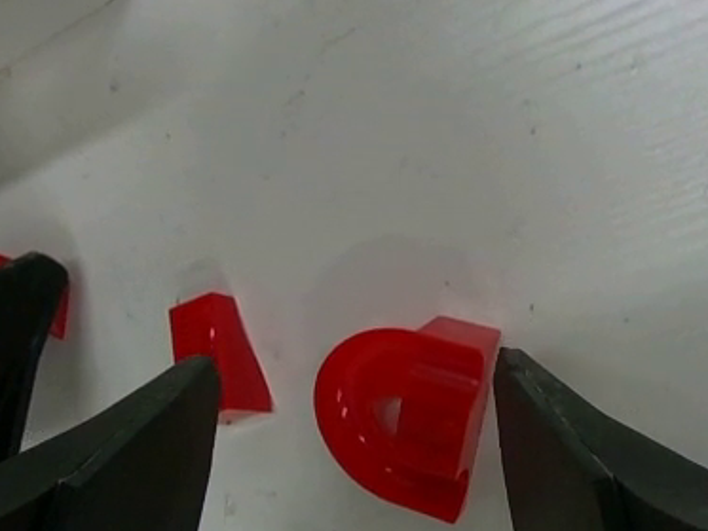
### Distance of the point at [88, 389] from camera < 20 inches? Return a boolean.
true

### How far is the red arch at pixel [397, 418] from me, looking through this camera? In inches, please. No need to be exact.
7 inches

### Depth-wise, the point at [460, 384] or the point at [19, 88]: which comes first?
the point at [460, 384]

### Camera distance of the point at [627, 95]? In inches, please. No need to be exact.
6 inches

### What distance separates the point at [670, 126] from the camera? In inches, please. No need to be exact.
6 inches

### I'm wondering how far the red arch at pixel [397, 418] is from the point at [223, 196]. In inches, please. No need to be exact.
3 inches

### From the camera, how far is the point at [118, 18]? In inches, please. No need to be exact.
8 inches

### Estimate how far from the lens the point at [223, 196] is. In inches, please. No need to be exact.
8 inches

